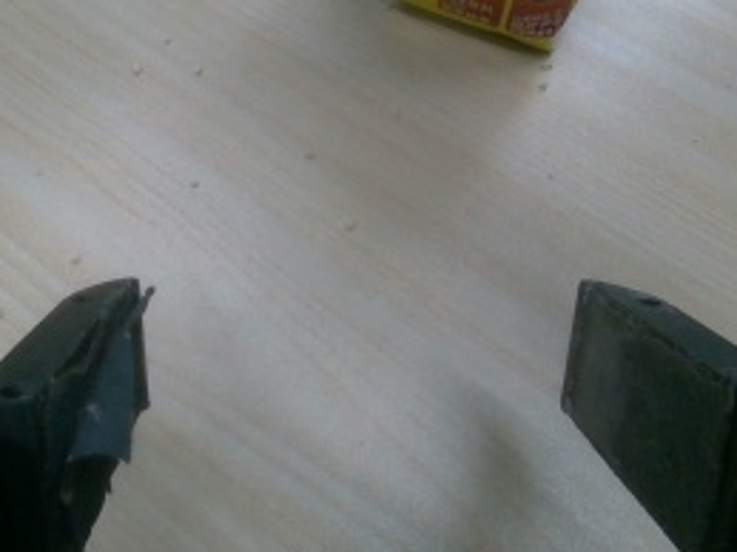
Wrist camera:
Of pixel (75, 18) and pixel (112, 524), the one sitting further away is pixel (75, 18).
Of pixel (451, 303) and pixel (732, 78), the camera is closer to pixel (451, 303).
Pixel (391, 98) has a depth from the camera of 6 in.
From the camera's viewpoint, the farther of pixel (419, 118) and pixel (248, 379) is pixel (419, 118).
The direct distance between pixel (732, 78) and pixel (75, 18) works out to 7 in.
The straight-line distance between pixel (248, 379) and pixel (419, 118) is 3 in.
